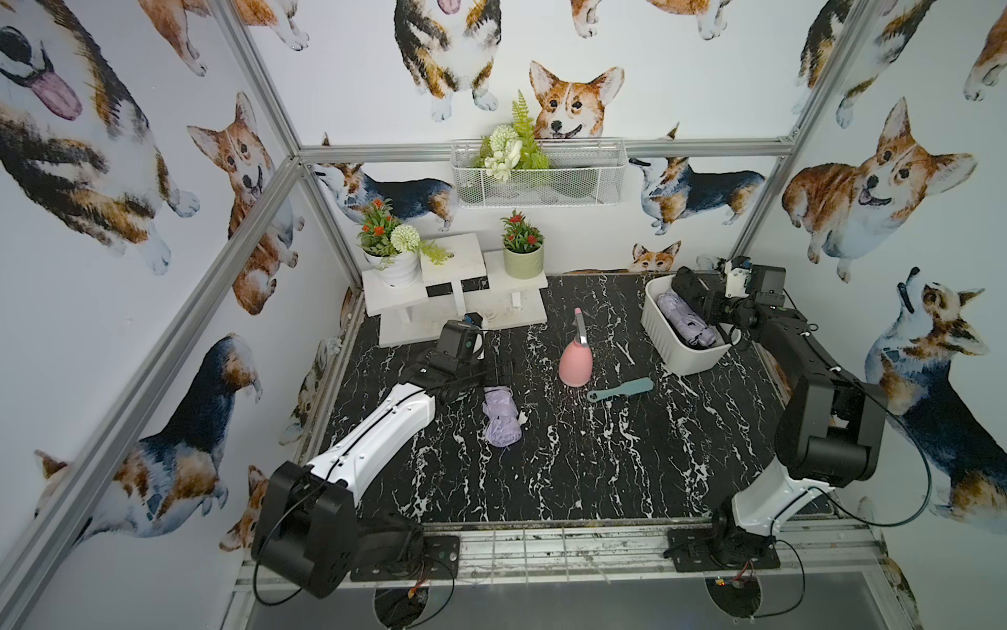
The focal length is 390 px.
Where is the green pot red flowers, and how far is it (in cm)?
(523, 245), 92.7 cm
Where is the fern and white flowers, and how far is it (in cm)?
(507, 149), 80.7 cm
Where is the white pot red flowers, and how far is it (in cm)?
(393, 247), 89.7 cm
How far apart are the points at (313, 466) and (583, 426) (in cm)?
62.1
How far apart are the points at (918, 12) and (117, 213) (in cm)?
128.8
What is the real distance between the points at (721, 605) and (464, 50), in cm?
116.5
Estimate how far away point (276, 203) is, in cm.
85.3
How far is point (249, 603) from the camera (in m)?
0.712
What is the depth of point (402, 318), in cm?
110.6
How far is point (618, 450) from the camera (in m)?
0.890
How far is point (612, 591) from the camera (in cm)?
73.1
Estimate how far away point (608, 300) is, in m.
1.178
